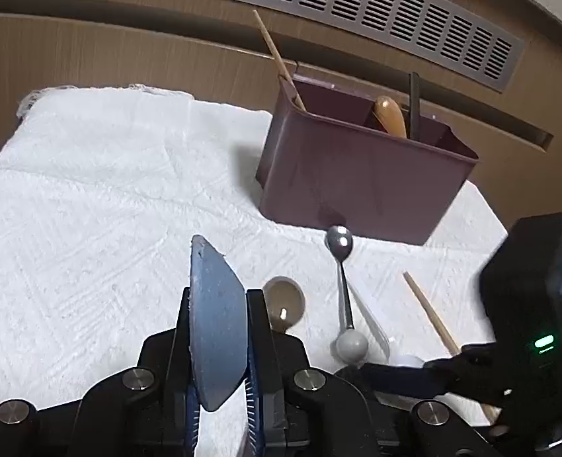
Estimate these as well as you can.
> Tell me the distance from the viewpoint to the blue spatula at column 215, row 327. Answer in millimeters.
about 87 mm
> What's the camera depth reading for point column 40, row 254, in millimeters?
about 241 mm
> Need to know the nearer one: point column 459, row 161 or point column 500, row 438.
point column 500, row 438
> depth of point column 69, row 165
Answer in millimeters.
about 317 mm
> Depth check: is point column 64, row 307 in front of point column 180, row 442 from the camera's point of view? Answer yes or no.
no
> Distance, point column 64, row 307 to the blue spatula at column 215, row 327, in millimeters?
about 179 mm
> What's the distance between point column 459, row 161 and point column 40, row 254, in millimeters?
about 343 mm
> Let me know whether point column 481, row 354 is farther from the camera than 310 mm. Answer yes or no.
no
